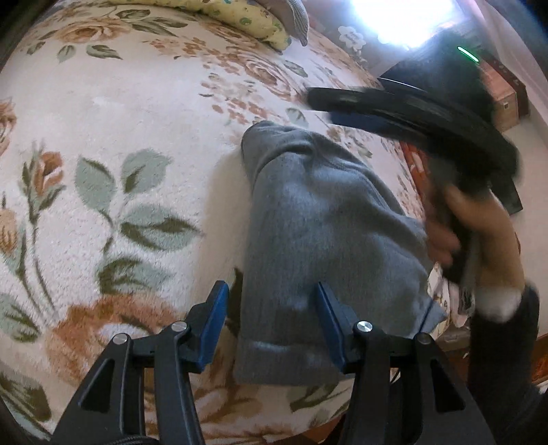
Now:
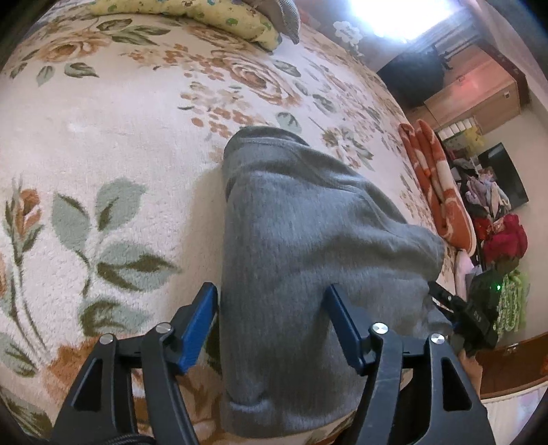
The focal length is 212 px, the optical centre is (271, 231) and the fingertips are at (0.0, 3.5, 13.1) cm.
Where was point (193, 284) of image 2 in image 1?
[215, 248]
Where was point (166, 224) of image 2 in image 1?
[190, 192]
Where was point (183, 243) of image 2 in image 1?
[206, 210]
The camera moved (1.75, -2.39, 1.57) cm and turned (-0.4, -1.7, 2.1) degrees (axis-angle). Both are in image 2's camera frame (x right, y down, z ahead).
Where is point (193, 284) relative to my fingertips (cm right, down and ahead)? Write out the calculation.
Match in image 1: (215, 248)
Lens distortion: too large to triangulate
Depth by eye ≈ 13.5 cm
Right of the camera ≈ -5.4 cm
Down from the camera ≈ 3.7 cm
From the fingertips = (right, down, depth) - fingertips = (-5.4, 3.7, 13.5) - (0.0, 3.5, 13.1) = (-5.4, 0.2, 0.4) cm
If I closed now, would that point be between the fingertips? no
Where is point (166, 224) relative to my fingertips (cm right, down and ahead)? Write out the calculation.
Match in image 1: (190, 192)
Lens distortion: too large to triangulate
Depth by eye ≈ 14.1 cm
Right of the camera ≈ -7.7 cm
Down from the camera ≈ -0.5 cm
From the fingertips = (right, down, depth) - fingertips = (-7.7, -0.5, 14.1) - (0.0, 3.5, 13.1) = (-7.7, -4.0, 1.0) cm
If I closed now, would that point be between the fingertips? no
